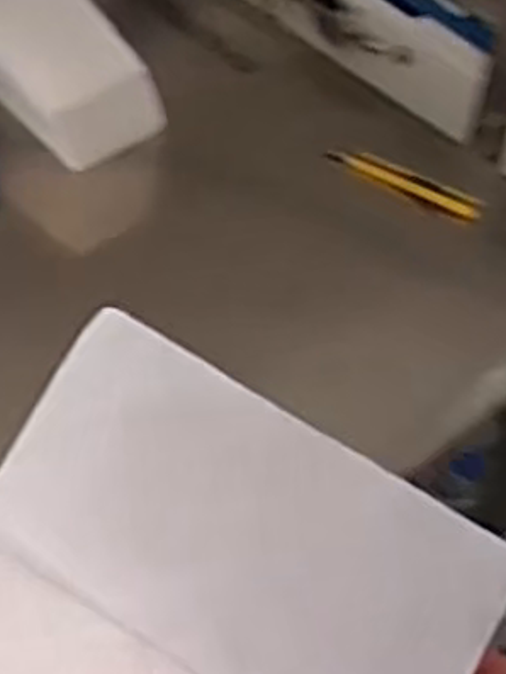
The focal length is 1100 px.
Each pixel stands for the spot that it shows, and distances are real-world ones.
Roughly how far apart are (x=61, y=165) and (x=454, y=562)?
0.686m

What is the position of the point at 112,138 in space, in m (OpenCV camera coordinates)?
(-0.113, -0.158, 0.897)

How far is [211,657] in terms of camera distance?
0.323m

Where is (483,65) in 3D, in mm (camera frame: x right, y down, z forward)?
(191, -225, 974)

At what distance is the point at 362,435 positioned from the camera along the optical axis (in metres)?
0.836

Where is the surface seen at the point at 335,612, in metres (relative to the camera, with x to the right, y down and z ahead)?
(0.025, 0.082, 0.325)

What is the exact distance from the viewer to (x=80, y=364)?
0.345 meters

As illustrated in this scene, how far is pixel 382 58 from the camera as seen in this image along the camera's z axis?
1058 millimetres

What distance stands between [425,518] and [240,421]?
6.3cm

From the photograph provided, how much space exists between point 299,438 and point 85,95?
583 mm

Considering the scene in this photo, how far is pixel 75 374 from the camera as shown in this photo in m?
0.344

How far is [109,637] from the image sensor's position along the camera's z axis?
1.063ft

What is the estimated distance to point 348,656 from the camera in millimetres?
319

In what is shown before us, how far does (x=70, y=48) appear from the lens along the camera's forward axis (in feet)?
2.852

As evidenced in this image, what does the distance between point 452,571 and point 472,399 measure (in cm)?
50.3

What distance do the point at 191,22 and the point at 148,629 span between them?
82.7 cm

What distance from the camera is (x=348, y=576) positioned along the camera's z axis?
1.078ft
